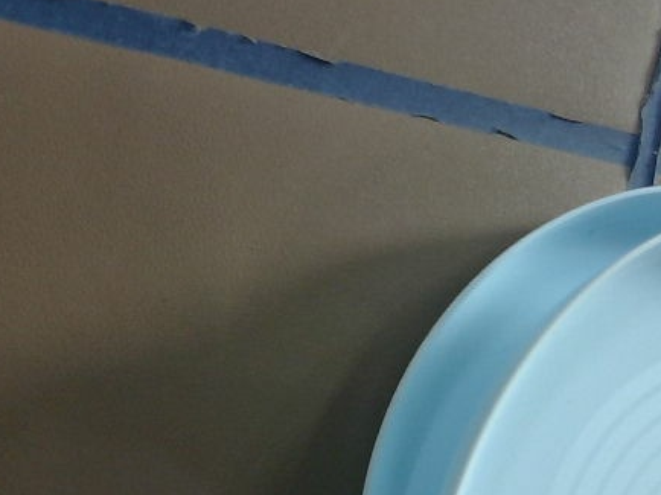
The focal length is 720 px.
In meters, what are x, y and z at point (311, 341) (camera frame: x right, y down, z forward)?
(-0.005, 0.024, 0.182)

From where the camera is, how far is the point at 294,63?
179mm

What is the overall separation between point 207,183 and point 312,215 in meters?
0.03

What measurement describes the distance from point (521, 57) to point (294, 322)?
94 millimetres

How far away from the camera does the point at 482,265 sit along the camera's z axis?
0.19 metres

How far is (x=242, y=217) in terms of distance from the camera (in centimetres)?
17.7

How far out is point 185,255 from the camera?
17.4cm

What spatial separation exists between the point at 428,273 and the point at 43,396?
98 mm

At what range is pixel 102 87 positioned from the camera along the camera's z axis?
6.65 inches

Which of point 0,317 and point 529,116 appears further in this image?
point 529,116

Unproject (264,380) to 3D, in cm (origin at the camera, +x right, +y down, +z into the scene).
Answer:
(-1.6, 3.3, 17.9)

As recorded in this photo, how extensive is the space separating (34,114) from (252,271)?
2.37 inches

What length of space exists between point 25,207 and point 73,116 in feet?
0.08

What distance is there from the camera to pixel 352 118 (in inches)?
7.19

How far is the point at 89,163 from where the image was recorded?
169mm

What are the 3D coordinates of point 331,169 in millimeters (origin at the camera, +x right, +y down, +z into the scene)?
(0, -20, 182)

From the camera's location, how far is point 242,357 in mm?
178

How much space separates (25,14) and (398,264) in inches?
4.11

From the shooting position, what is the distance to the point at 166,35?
0.563ft
